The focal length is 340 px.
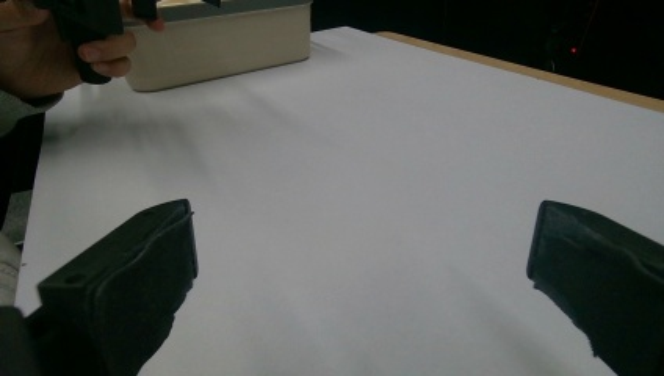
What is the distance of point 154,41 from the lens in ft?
1.24

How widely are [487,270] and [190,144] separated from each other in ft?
0.83

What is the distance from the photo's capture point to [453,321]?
0.512ft

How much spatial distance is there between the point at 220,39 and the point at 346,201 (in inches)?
11.74

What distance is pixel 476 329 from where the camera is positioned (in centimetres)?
15.3

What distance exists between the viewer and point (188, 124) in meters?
0.33

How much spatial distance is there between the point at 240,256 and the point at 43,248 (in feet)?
0.40

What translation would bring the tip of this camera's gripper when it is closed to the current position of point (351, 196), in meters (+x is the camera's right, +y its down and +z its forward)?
(0.005, -0.001, 0.121)

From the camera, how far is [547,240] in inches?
3.03

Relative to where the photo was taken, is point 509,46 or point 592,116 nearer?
point 592,116

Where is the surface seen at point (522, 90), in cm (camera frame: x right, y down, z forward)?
(21.3, -10.9, 37.8)

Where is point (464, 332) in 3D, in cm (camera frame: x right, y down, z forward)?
(5.9, 6.5, 15.2)

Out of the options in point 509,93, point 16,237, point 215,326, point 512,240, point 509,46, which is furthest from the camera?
point 509,46

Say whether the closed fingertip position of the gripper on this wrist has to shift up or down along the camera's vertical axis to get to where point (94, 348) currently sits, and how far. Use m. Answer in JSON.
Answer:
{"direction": "down", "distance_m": 0.019}

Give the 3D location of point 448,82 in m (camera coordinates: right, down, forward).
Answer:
(0.140, -0.126, 0.404)

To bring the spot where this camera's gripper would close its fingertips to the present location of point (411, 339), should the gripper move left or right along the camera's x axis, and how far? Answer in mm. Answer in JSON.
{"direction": "right", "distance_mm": 26}

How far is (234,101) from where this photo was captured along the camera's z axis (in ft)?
1.23

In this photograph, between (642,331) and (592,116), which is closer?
(642,331)

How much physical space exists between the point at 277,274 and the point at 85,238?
0.413ft

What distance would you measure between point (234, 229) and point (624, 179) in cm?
27.1

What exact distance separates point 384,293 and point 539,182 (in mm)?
151

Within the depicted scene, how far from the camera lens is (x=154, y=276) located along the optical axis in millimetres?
66

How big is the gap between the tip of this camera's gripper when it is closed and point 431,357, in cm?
8.0

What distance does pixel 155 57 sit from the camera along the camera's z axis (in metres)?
0.39

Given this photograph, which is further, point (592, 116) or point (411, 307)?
point (592, 116)

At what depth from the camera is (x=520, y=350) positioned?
144mm

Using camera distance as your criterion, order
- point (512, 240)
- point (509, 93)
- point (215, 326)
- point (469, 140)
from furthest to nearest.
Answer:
point (509, 93), point (469, 140), point (512, 240), point (215, 326)
